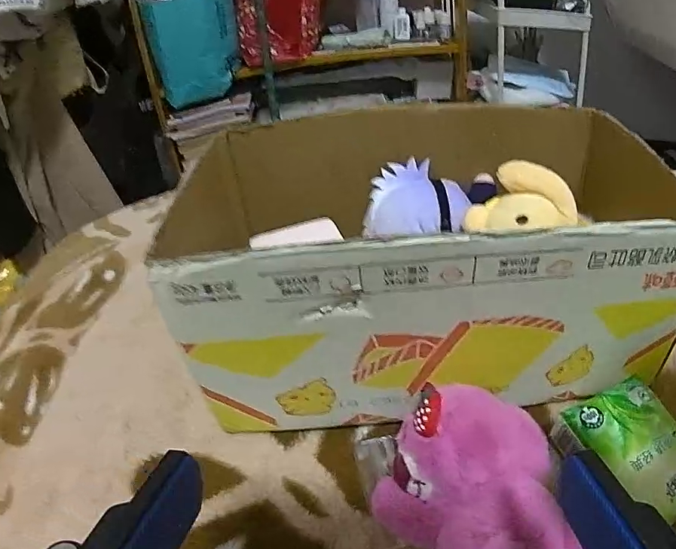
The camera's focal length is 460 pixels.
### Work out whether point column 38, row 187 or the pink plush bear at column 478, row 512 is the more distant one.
That's point column 38, row 187.

